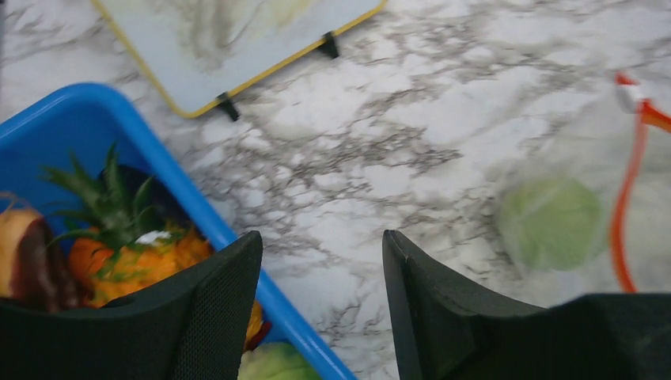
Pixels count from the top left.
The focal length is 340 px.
**left or right of the jaws: the round green plastic cabbage at x=548, y=217
Reply in plain English.**
Confirmed: right.

**Quick one: fingertip distance to the food at x=38, y=286? Reply in plain English.**
The gap is 26.5 cm.

